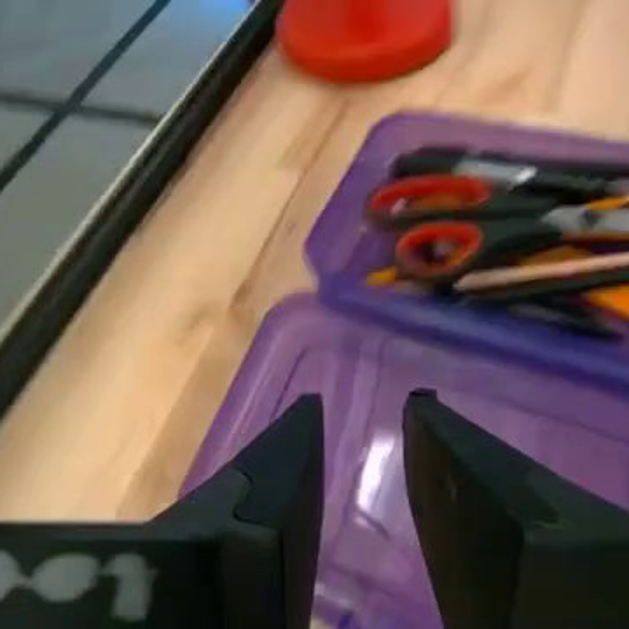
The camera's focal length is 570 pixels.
- the translucent purple plastic case seen at (539, 350) offset from fingertips along pointing direction: 144 millimeters
- the translucent purple plastic case seen at (539, 350) horizontal side vs hand: Right
